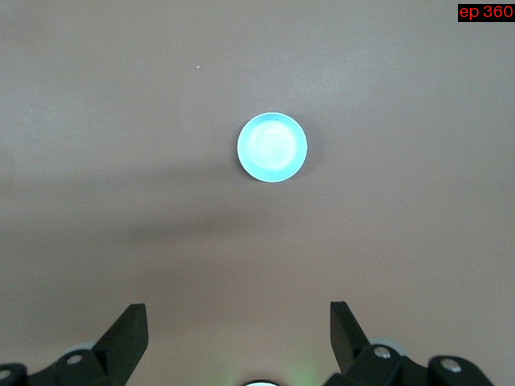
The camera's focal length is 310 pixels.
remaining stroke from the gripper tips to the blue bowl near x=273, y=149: 416 millimetres
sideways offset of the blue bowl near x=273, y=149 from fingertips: right by 39 millimetres
